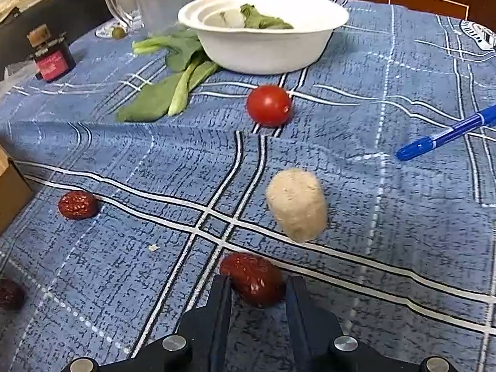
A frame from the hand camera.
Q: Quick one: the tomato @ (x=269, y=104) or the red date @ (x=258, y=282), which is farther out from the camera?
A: The tomato.
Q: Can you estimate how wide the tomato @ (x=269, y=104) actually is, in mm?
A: Approx. 31 mm.
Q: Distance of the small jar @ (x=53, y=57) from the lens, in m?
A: Approx. 0.343 m.
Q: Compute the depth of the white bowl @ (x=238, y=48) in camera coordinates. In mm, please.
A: Approx. 220 mm.
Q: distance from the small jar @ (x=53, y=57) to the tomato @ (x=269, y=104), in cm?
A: Approx. 37.5 cm.
